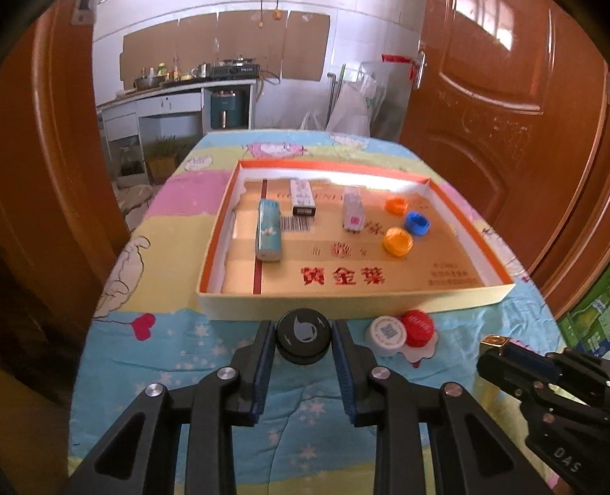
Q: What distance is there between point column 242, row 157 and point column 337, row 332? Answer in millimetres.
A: 383
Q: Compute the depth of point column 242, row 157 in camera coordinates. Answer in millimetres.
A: 407
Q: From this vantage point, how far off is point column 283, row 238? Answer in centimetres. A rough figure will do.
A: 24
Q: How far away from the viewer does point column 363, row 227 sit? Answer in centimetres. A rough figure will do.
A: 27
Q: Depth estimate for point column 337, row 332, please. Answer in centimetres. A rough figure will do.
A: 11
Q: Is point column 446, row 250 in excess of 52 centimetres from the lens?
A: No.
